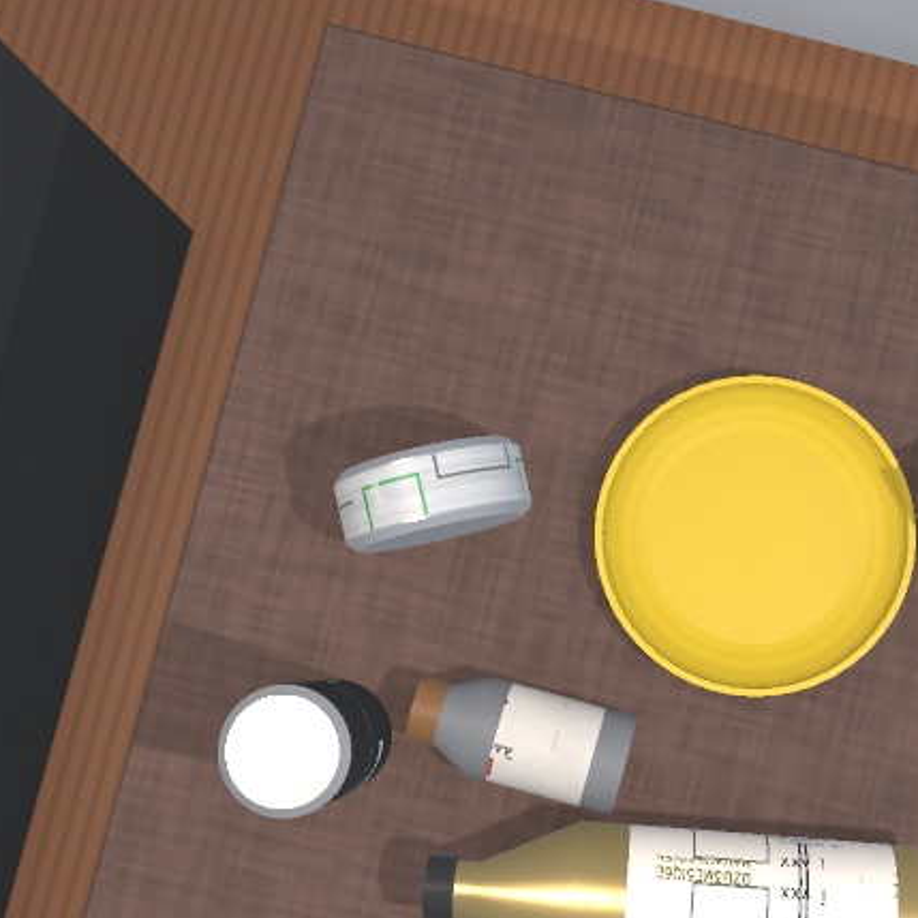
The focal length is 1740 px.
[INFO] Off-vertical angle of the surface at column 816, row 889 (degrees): 61
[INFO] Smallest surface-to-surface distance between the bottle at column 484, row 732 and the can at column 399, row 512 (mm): 61
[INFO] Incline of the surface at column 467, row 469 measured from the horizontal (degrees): 28
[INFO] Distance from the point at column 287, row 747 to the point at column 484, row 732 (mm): 113
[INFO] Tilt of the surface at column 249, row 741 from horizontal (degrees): 0
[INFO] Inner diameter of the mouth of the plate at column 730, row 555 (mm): 143
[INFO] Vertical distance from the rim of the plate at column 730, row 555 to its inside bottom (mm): 17
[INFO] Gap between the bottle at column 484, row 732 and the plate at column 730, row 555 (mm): 26
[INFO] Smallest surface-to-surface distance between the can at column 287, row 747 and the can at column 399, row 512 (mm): 59
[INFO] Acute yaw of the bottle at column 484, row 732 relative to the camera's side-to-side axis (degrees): 16
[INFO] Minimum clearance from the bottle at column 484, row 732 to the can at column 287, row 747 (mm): 9
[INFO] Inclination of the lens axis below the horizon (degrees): 82
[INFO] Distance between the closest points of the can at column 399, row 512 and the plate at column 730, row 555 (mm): 33
